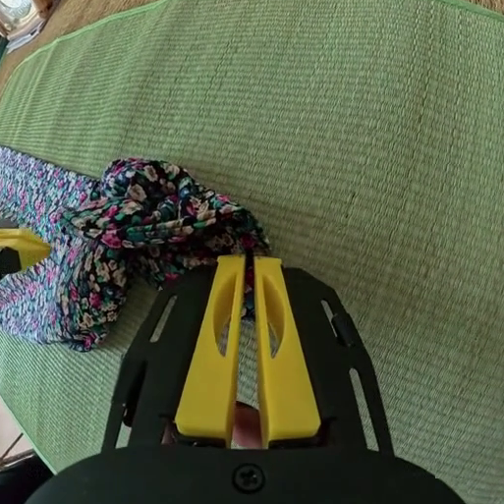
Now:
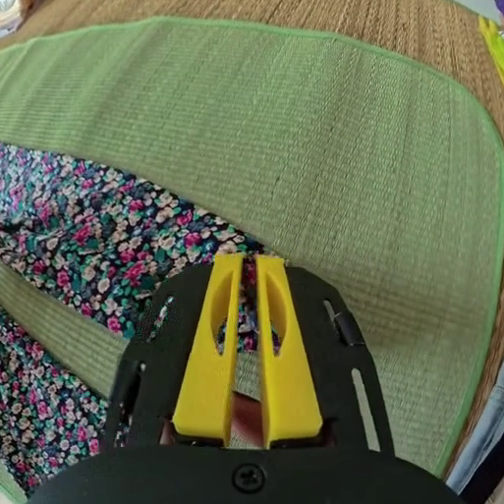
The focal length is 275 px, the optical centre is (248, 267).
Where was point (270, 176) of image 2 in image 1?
[343, 191]
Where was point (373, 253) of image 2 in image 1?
[472, 297]
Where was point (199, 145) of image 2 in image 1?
[249, 151]
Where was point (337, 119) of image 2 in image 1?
[425, 103]
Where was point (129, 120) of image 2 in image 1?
[163, 123]
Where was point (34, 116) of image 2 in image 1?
[66, 126]
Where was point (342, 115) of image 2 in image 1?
[431, 97]
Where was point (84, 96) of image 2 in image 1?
[112, 98]
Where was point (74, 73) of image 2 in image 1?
[99, 72]
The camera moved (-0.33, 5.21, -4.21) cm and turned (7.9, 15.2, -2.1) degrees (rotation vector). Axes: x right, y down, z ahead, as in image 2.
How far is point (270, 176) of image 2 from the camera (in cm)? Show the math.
Match in image 1: (343, 191)
Lens distortion: small
Without the rotation = (343, 191) rotated by (-7.9, -15.2, 2.1) degrees = (267, 236)
Shift in y = 236 − 176 = 60 px
Pixels from centre = 236 − 267 = -31 px
Depth = (focal length × move down − pixels from centre × move ahead) / shift = (275 × 5.21 − (-31) × (-4.21)) / 60 = (1432.75 − 130.51) / 60 = 1302.24 / 60 = 21.7 cm
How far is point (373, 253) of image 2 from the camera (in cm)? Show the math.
Match in image 1: (472, 297)
Lens distortion: too large to triangulate
Depth by eye ≈ 19.7 cm
